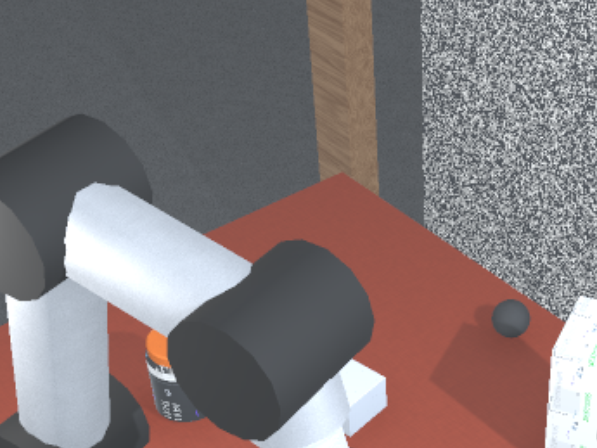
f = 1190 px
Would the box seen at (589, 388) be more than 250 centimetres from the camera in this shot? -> no
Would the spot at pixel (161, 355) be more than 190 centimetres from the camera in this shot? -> no
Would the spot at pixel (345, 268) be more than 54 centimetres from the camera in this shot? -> yes
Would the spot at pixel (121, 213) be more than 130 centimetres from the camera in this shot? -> no
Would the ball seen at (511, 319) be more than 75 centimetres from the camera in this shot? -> yes
